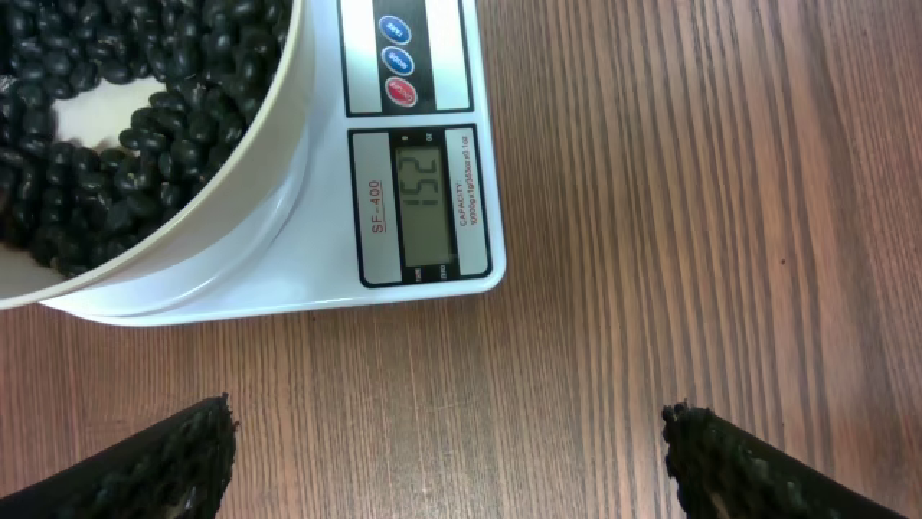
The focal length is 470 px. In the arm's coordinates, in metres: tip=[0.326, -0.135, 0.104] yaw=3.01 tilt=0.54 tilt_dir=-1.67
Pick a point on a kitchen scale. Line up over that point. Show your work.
Kitchen scale: at (372, 231)
Spot straight below the gripper: (464, 356)
Offset right in the image ~ -0.038 m
Offset up in the image ~ 0.053 m
Image right, in the arm's axes = (cos(yaw), sin(yaw)) = (cos(3.01), sin(3.01)) = (-0.991, 0.131)
Image up, in the arm's axes = (-sin(yaw), cos(yaw)) = (-0.131, -0.991)
Move = offset right * image right + offset up * image up = -0.038 * (-0.991, 0.131) + 0.053 * (-0.131, -0.991) = (0.031, -0.058) m
Target = tip + move = (0.326, -0.135) + (0.031, -0.058) = (0.357, -0.193) m
Distance to move = sqrt(0.031**2 + (-0.058)**2) = 0.066 m
Lined up before moving (within 0.02 m)? 0.066 >= 0.02, so no
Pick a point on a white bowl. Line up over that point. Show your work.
White bowl: at (254, 172)
Spot straight below the gripper: (464, 356)
Offset right in the image ~ -0.056 m
Offset up in the image ~ 0.059 m
Image right, in the arm's axes = (cos(yaw), sin(yaw)) = (cos(3.01), sin(3.01)) = (-0.991, 0.131)
Image up, in the arm's axes = (-sin(yaw), cos(yaw)) = (-0.131, -0.991)
Move = offset right * image right + offset up * image up = -0.056 * (-0.991, 0.131) + 0.059 * (-0.131, -0.991) = (0.048, -0.066) m
Target = tip + move = (0.326, -0.135) + (0.048, -0.066) = (0.374, -0.201) m
Distance to move = sqrt(0.048**2 + (-0.066)**2) = 0.082 m
Lined up before moving (within 0.02 m)? 0.082 >= 0.02, so no
